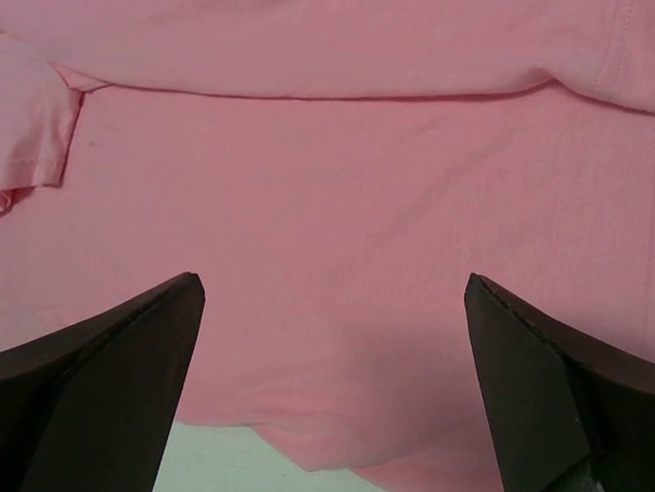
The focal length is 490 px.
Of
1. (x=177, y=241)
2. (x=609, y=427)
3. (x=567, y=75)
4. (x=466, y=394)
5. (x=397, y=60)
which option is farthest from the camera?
(x=177, y=241)

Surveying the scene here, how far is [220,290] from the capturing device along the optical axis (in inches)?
11.91

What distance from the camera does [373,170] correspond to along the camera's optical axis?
24.5 cm

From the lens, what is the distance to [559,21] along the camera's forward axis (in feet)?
0.65

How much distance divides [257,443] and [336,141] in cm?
17.5

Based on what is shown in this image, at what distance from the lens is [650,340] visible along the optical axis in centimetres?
17.8

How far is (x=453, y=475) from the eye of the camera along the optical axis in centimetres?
21.9

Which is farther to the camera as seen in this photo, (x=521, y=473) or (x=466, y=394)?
(x=466, y=394)

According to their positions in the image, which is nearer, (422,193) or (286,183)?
(422,193)

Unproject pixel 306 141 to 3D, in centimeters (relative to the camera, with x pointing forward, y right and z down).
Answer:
(26.9, -1.1, -5.7)

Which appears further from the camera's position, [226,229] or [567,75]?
[226,229]

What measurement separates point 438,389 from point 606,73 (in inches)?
5.96

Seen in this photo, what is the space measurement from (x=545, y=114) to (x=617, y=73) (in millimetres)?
30

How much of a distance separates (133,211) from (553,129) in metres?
0.28

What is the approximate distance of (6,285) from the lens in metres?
0.45

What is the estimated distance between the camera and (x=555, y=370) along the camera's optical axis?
0.08 meters

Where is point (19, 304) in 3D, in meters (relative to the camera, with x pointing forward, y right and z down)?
(0.435, -0.264, 0.050)

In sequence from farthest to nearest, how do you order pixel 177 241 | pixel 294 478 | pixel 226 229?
1. pixel 177 241
2. pixel 226 229
3. pixel 294 478

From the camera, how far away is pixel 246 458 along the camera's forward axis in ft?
0.95

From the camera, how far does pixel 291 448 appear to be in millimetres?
271

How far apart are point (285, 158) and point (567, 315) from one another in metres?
0.17

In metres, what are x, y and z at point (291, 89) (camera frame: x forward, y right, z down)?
(0.275, -0.020, -0.088)

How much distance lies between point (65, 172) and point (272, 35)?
0.729 ft
